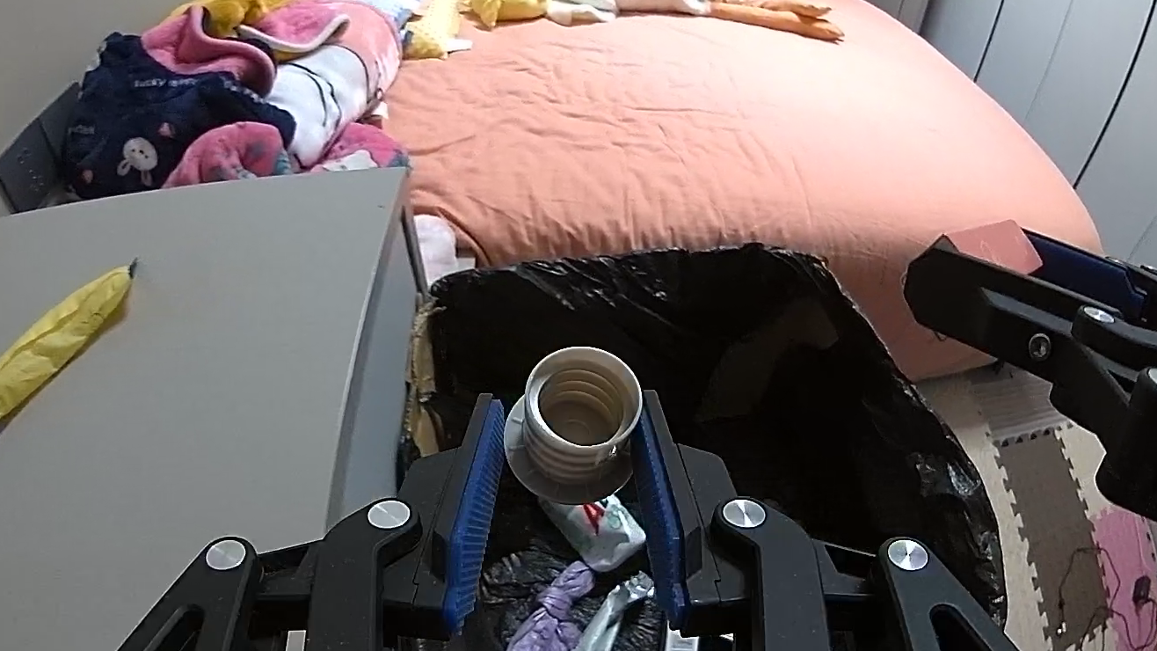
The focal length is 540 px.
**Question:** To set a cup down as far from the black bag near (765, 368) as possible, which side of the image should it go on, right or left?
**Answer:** left

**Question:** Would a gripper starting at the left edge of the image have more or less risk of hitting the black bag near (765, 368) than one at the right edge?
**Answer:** less

